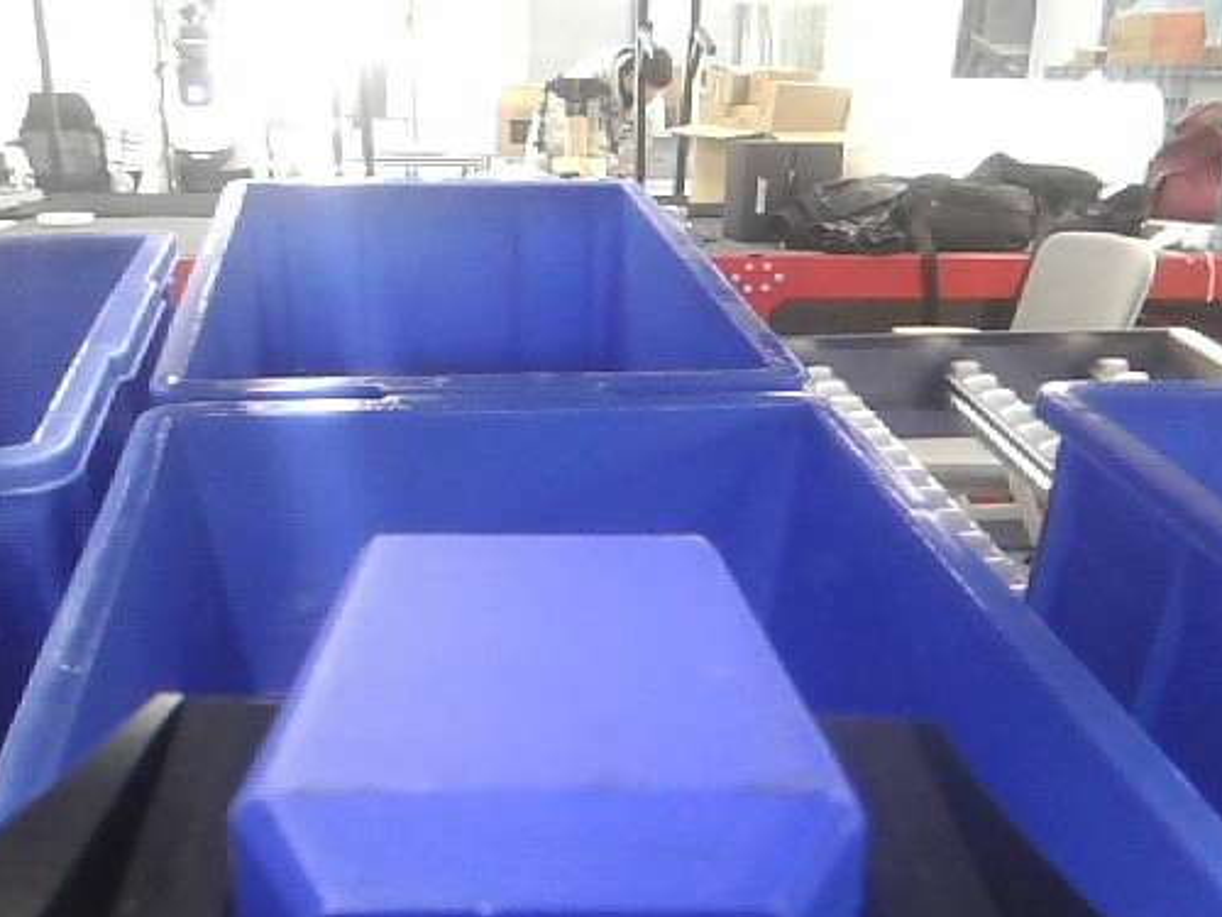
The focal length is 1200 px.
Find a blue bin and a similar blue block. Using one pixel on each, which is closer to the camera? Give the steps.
Blue bin: at (477, 282), depth ~ 103.0 cm
Similar blue block: at (548, 825), depth ~ 7.8 cm
Compare the depths: 7.8 < 103.0
Answer: similar blue block
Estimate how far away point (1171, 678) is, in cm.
54.7
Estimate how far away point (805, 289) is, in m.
2.501
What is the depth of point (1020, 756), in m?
0.424
